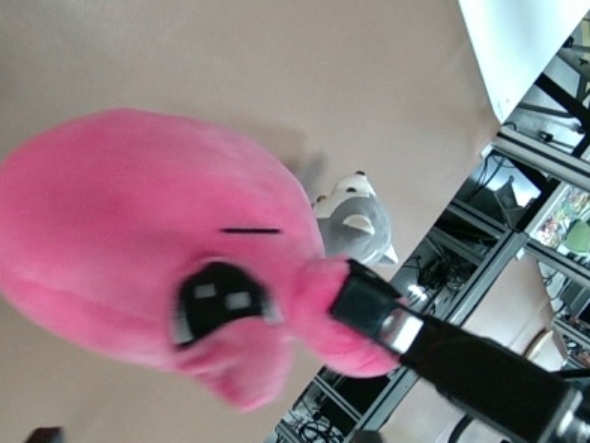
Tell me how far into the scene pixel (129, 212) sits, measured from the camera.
29.4 cm

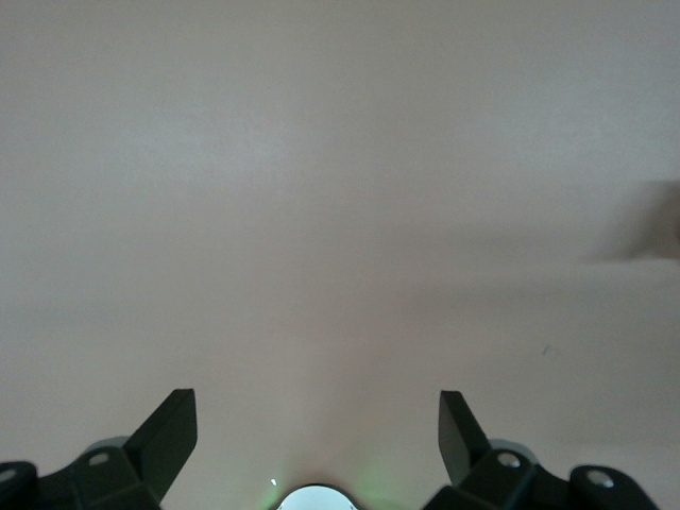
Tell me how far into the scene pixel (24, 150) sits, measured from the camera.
63.3 cm

